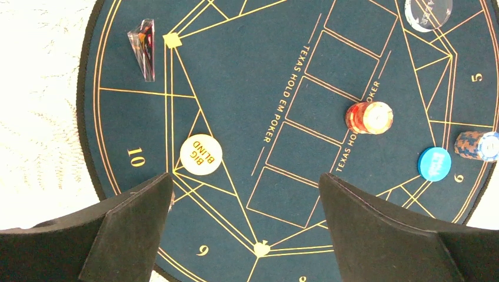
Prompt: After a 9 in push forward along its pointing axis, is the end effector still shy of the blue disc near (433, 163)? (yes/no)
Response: No

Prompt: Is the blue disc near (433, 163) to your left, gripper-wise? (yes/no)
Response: No

